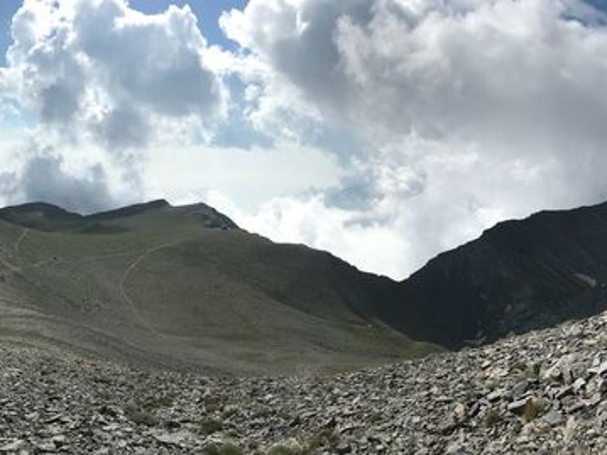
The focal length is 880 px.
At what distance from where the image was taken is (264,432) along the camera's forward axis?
114 ft

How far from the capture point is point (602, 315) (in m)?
39.9

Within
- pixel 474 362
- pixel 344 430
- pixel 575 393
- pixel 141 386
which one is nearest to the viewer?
pixel 575 393

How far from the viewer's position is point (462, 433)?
27.7m

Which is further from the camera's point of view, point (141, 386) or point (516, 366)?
point (141, 386)

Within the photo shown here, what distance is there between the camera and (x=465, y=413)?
94.6ft

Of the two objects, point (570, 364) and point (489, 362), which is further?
point (489, 362)

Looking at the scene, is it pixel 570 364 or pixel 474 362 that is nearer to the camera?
pixel 570 364

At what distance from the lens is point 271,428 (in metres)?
35.1

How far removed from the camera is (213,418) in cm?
3690

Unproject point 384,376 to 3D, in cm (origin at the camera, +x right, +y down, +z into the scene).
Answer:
(387, 711, 4228)

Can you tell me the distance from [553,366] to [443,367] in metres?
9.97

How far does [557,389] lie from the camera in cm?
2770

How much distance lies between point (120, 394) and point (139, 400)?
134 cm

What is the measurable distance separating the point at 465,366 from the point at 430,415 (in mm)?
7835

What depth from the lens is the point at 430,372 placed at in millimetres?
39436

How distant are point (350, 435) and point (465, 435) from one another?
207 inches

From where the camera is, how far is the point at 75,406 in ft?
122

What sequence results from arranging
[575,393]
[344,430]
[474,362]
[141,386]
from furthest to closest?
[141,386] > [474,362] > [344,430] > [575,393]

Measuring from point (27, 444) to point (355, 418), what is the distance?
12.0m

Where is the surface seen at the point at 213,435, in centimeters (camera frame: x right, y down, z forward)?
(-349, 808, 3422)

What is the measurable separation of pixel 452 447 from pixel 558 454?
12.6 ft

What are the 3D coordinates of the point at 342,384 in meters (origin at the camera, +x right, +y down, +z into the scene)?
(1.86, 7.56, 42.52)
